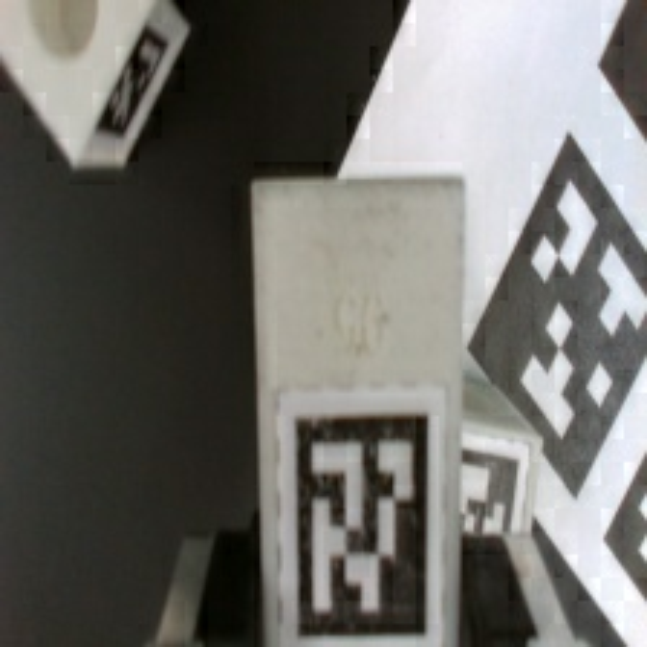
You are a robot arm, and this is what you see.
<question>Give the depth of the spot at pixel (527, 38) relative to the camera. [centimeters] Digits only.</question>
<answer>14.0</answer>
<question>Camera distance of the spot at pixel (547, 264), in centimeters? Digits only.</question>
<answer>14.7</answer>
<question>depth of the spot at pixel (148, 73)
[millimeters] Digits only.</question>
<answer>123</answer>
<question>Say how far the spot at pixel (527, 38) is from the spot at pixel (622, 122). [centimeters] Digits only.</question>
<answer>3.5</answer>
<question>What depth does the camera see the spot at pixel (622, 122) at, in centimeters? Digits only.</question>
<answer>14.4</answer>
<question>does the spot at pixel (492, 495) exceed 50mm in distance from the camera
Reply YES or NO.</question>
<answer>YES</answer>
